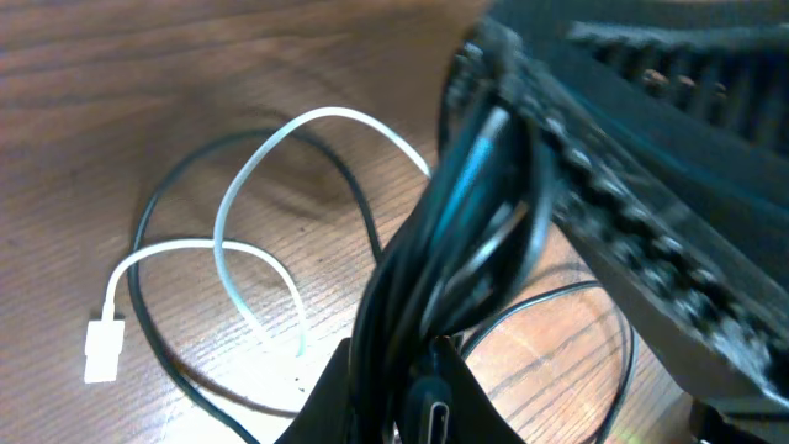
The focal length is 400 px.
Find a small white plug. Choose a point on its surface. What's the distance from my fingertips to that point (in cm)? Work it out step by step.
Where the fingertips would meet: pixel (393, 364), depth: about 9.5 cm
Small white plug: pixel (105, 331), depth: about 18.5 cm
Ahead = object depth - fingertip depth = 18.5 - 9.5 = 9.0 cm
Right of the fingertips: about -13.6 cm
Down from the fingertips: about 1.7 cm
Straight-line distance = sqrt(ahead^2 + right^2 + down^2) = sqrt(9.0^2 + (-13.6)^2 + 1.7^2) = 16.4 cm
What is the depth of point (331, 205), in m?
0.228
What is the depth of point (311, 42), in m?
0.231
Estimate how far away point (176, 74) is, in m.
0.204
